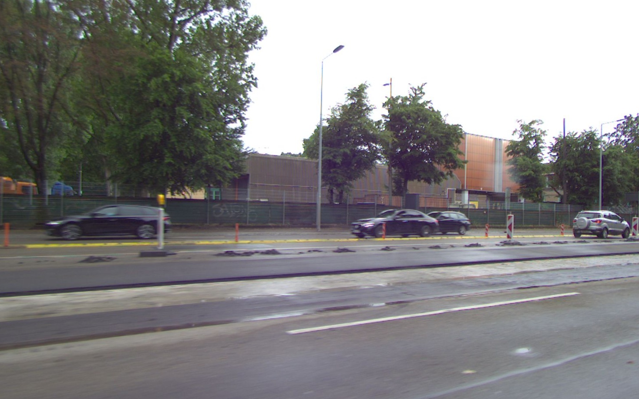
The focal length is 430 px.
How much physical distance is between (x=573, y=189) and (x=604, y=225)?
876 inches

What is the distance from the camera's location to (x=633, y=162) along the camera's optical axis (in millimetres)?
49738

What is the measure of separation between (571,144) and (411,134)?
22932mm

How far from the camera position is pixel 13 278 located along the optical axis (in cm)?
763

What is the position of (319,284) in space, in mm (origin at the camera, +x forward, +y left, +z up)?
(8029, 3, -1537)

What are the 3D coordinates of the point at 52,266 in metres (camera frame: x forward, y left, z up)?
(8.71, 5.34, -1.29)

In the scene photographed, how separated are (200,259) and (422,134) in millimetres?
23852

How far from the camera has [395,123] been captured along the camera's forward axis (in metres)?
33.1

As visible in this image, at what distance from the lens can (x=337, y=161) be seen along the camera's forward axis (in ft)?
100

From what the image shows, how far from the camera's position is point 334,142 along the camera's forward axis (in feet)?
103

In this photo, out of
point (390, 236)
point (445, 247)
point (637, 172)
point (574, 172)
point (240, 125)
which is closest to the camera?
point (445, 247)

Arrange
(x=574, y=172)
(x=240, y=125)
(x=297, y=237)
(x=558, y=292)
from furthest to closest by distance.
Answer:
1. (x=574, y=172)
2. (x=240, y=125)
3. (x=297, y=237)
4. (x=558, y=292)

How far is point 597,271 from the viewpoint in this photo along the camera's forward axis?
415 inches

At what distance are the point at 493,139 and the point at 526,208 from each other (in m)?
30.1

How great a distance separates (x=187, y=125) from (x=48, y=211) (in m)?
8.16

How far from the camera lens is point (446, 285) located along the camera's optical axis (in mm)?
8109

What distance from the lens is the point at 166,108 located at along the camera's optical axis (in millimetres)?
23224

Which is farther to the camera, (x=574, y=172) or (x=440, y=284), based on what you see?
(x=574, y=172)

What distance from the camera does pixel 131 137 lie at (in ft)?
74.4

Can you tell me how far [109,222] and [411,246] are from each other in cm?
1200

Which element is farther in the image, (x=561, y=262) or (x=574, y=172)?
(x=574, y=172)

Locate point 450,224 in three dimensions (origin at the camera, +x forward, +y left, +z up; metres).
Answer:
(27.54, -8.49, -1.56)

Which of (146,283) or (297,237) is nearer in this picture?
(146,283)
